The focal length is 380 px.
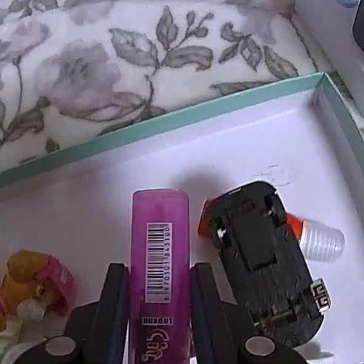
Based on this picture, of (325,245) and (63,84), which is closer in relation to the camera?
(325,245)

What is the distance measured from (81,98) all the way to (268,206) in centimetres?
16.2

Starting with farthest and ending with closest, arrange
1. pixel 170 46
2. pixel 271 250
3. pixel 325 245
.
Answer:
pixel 170 46
pixel 325 245
pixel 271 250

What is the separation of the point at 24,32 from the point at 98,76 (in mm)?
96

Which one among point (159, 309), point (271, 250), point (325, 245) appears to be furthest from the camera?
point (325, 245)

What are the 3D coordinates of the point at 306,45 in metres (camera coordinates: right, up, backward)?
(0.087, 0.093, -0.239)

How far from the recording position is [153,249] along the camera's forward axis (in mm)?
116

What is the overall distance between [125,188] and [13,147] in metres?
0.10

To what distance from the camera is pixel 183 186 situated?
0.22 meters

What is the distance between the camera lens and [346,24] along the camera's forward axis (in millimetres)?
206

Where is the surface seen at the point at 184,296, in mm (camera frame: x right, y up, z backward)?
(1, -34, -111)

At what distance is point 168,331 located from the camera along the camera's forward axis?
10.7cm

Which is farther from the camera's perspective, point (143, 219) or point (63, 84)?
point (63, 84)

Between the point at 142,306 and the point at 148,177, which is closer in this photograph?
the point at 142,306

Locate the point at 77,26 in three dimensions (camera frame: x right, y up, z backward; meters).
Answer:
(-0.084, 0.127, -0.282)

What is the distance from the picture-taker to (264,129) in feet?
0.73

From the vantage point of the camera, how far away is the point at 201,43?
255 millimetres

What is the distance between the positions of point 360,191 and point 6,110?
0.25m

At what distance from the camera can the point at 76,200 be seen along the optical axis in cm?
22.7

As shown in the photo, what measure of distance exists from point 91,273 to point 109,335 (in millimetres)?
133

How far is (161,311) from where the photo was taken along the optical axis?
0.355ft

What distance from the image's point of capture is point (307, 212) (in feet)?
0.66
